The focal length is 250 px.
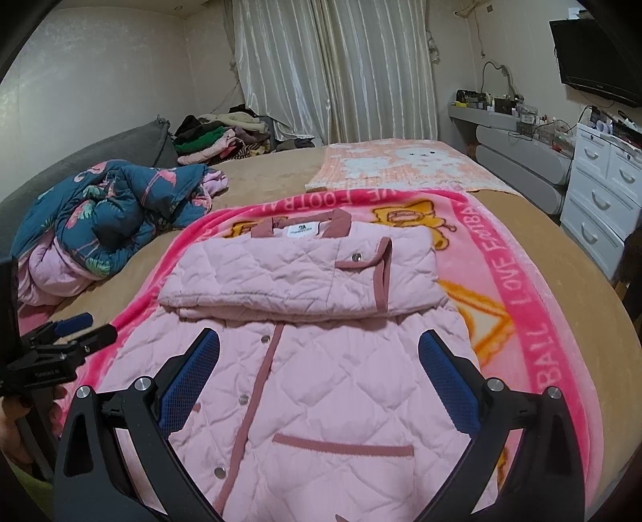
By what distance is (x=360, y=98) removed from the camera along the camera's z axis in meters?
2.17

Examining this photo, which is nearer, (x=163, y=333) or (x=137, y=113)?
(x=163, y=333)

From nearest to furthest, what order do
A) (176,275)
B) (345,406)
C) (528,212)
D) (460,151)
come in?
(345,406)
(176,275)
(528,212)
(460,151)

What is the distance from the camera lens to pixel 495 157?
4.831ft

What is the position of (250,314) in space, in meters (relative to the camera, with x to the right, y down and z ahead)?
(-0.104, 0.077, 0.360)

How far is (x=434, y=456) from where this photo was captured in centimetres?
16.3

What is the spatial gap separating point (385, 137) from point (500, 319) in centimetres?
262.8

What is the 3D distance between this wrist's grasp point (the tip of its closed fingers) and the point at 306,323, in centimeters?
22.4

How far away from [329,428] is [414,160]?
112.7cm

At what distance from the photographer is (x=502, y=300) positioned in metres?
0.32

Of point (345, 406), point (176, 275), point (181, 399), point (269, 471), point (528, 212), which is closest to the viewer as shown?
point (181, 399)

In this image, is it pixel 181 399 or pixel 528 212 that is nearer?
pixel 181 399

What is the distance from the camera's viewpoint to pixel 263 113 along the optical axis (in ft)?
7.65

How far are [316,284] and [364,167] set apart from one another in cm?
81.9

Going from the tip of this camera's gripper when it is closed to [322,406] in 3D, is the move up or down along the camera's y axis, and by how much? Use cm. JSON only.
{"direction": "down", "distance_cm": 11.9}

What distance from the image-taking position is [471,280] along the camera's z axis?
1.234 ft

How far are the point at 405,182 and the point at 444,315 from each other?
61.1 cm

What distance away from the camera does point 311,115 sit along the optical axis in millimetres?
2362

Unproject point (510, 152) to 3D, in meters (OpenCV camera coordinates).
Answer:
(1.397, -0.811, 1.255)

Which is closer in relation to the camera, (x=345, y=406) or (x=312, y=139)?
(x=345, y=406)

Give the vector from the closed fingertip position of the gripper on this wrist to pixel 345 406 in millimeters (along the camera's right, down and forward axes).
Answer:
(28, 118, 104)

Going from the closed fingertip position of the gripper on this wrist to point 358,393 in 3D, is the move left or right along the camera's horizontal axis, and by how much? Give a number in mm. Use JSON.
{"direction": "right", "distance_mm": 42}

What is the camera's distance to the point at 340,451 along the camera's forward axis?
0.19m

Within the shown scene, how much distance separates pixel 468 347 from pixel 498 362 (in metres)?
0.06

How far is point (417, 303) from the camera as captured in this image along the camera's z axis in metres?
0.31

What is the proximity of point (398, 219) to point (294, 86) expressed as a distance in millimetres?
2440

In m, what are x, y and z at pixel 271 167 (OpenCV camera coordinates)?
(-0.269, -0.540, 1.299)
